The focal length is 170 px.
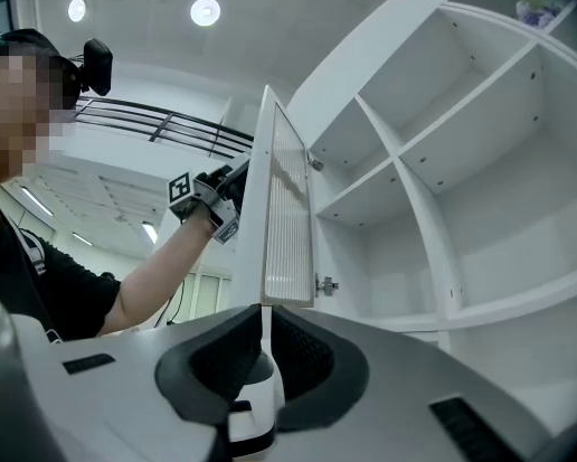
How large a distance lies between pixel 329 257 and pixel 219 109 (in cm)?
381.1

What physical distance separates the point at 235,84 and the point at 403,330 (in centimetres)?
436.6

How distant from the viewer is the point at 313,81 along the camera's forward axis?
143.0 cm

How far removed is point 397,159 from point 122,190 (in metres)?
3.297

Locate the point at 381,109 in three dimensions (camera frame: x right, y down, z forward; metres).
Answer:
(0.347, -0.424, 0.489)

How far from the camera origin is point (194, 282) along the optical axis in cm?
516.4

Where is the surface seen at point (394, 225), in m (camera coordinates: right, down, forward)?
(0.366, -0.016, 0.547)

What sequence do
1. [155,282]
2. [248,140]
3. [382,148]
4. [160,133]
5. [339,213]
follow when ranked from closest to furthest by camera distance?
[155,282]
[339,213]
[382,148]
[160,133]
[248,140]

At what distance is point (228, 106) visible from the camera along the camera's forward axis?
3.095 metres

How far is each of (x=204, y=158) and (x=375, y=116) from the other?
1897 millimetres

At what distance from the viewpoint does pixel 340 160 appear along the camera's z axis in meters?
0.734

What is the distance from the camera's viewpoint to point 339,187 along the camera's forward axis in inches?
26.57

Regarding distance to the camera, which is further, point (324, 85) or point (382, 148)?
point (324, 85)

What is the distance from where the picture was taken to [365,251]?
1.990 feet

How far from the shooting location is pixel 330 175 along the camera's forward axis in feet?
2.222

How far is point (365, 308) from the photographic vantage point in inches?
20.10

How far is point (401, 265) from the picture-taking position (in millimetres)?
497

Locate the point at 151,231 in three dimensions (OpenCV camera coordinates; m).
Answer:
(-2.505, 0.033, 2.508)

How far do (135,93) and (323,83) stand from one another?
3627 millimetres

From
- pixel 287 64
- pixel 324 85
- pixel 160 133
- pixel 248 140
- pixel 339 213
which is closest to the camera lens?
pixel 339 213

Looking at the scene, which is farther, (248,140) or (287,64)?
(287,64)

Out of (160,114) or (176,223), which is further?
(160,114)

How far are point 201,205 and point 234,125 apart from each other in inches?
168.55
